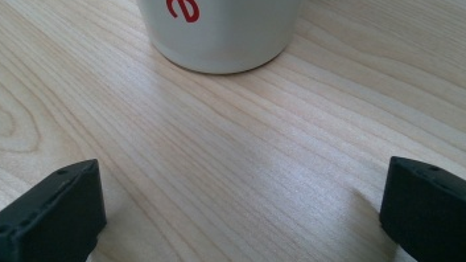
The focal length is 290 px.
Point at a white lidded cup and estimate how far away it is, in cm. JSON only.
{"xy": [222, 24], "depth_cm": 9.5}
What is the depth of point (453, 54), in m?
0.126
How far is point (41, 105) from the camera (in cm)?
11.3
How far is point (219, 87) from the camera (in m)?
0.117
